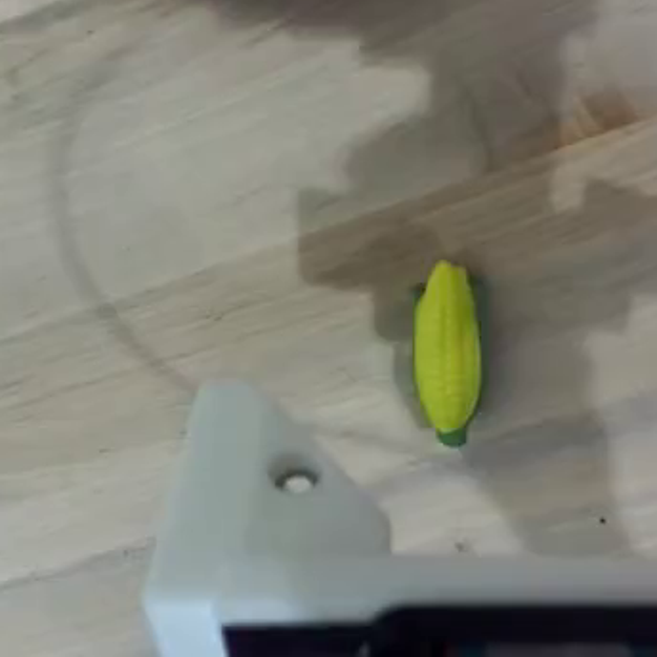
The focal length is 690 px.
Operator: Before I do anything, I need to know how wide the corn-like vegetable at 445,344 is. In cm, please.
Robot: 3.4 cm.
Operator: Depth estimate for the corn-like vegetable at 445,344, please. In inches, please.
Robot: 13.3 in.
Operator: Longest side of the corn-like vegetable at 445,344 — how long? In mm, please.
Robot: 91 mm.
